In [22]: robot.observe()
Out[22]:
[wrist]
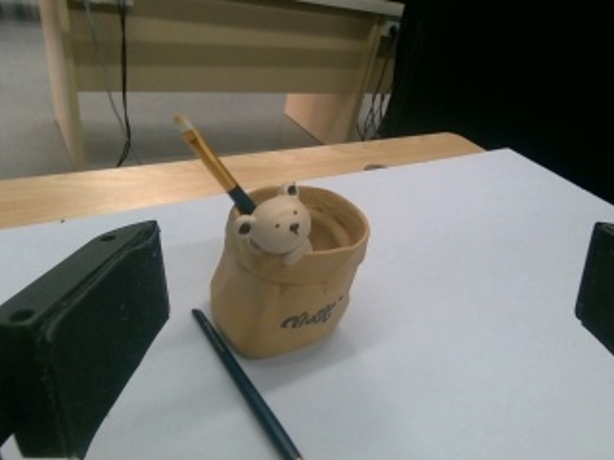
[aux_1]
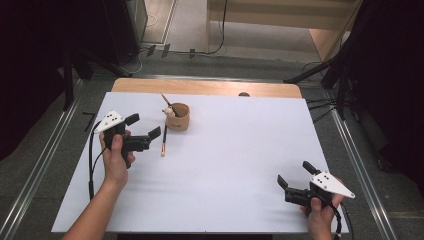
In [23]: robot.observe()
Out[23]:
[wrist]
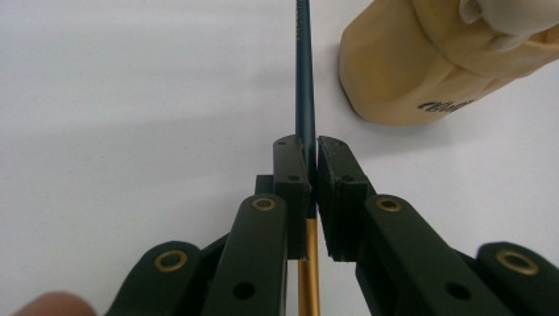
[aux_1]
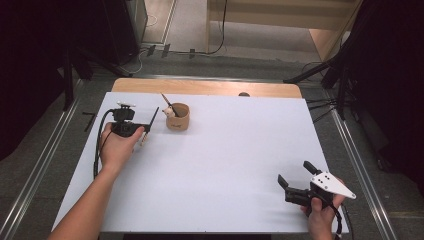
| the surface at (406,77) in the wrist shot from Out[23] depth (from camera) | 130 mm |
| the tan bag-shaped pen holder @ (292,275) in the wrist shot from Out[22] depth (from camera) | 206 mm |
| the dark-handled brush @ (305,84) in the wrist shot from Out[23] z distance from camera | 120 mm |
